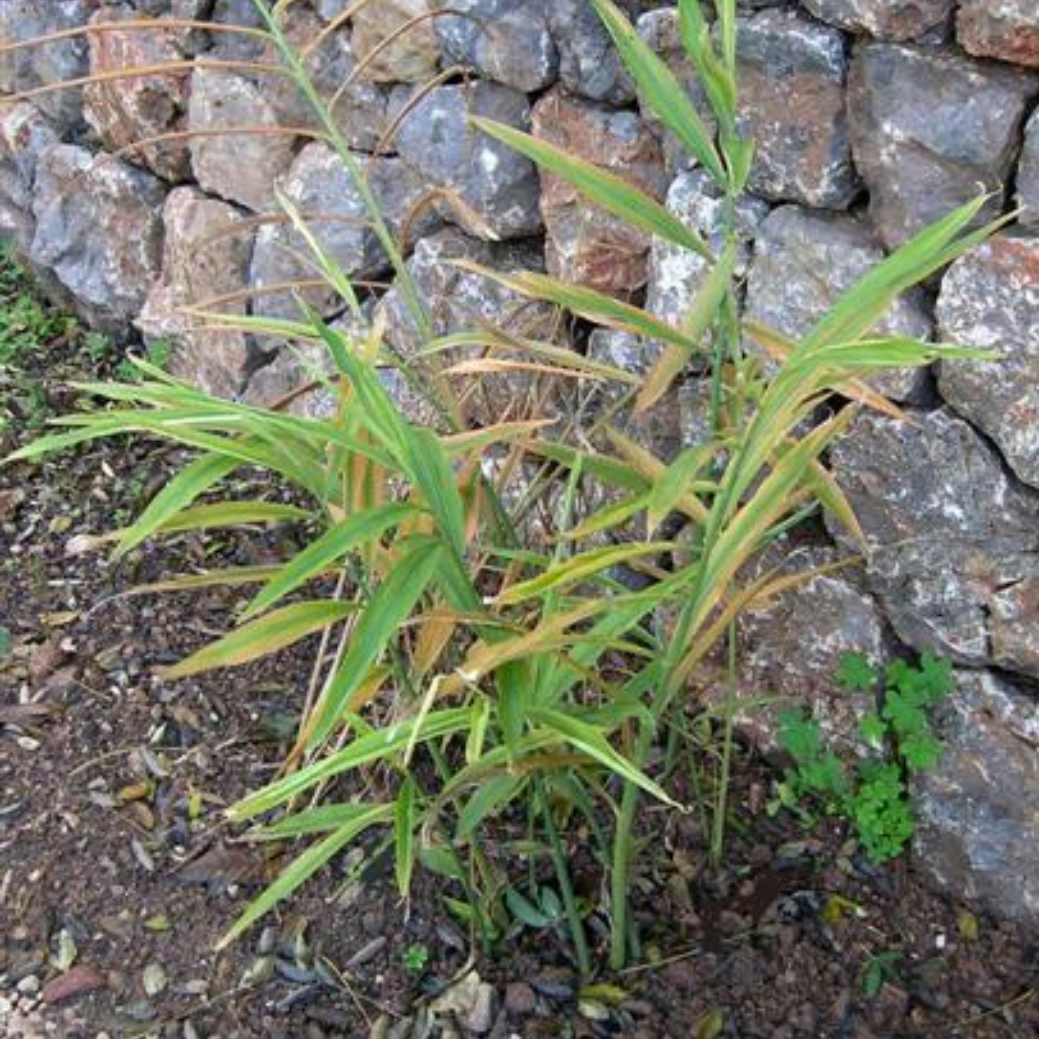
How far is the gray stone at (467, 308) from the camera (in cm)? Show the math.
Opposite edges: (470, 238), (471, 423)
Real span: about 30.4 cm
Span in the image = sqrt((471 - 470)^2 + (423 - 238)^2) = 185 px
Focal length: about 1560 px
Distance = focal length * real span / span in the image = 1560 * 30.4 / 185 = 256.3 cm
